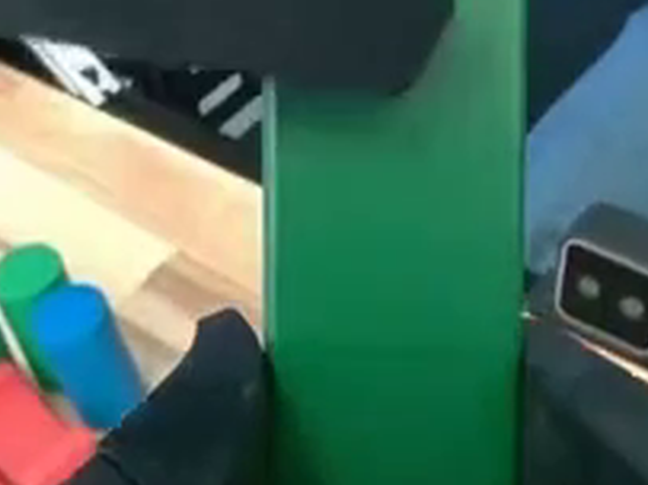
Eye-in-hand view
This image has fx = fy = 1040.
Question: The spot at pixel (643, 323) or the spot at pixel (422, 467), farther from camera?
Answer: The spot at pixel (643, 323).

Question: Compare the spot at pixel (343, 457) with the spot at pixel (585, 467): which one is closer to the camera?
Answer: The spot at pixel (585, 467).

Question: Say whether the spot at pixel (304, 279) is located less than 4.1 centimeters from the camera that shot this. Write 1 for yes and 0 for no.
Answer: 0

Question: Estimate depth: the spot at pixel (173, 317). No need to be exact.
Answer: 46 centimeters.

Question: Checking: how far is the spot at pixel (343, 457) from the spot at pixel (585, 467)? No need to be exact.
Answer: 3 centimeters.

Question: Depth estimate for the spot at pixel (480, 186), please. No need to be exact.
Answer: 10 centimeters.

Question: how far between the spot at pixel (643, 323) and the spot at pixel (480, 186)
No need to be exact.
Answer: 32 centimeters.

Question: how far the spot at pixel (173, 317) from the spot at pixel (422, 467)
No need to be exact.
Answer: 37 centimeters.

